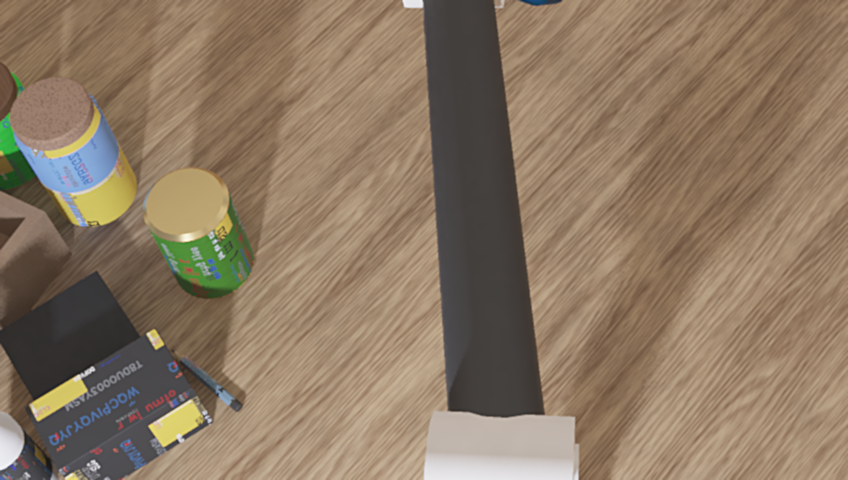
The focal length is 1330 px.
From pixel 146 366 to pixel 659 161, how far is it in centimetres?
49.6

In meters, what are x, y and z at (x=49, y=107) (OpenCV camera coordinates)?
(-0.323, -0.114, 1.147)

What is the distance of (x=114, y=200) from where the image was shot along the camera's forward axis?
122.3cm

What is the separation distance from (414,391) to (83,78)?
0.492 meters

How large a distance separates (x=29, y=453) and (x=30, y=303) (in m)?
0.187

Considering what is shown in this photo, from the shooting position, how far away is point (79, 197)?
1198 millimetres

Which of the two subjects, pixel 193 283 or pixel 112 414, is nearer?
pixel 112 414

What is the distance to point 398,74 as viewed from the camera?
1304 millimetres

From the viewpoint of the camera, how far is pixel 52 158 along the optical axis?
1.143 meters

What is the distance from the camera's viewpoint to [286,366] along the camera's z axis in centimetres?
115.3

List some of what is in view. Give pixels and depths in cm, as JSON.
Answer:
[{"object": "can", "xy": [199, 232], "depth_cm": 110.3}, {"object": "box", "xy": [119, 413], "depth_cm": 106.6}]

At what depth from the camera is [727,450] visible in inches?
42.34

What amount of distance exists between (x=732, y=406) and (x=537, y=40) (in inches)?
16.58

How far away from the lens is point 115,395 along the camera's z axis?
1075mm

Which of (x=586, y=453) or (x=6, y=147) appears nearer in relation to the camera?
(x=586, y=453)

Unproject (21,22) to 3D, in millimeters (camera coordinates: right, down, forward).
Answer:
(-420, -227, 1387)

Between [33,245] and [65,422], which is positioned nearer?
[65,422]

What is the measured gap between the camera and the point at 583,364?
112.7 centimetres
